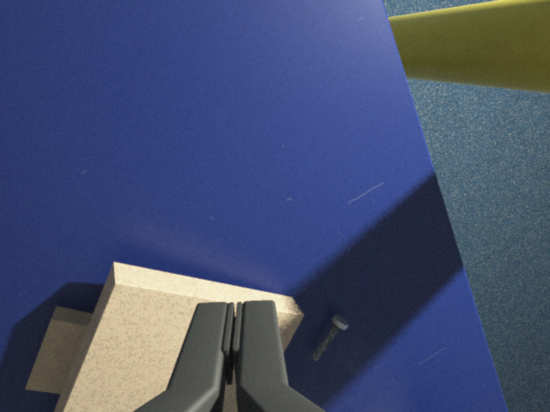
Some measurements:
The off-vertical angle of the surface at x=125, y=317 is 82 deg.
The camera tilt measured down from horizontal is 64 deg.
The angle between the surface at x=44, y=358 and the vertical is 90 deg.
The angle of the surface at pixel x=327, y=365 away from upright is 90 deg.
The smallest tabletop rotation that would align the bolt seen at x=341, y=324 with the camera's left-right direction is 57 deg.
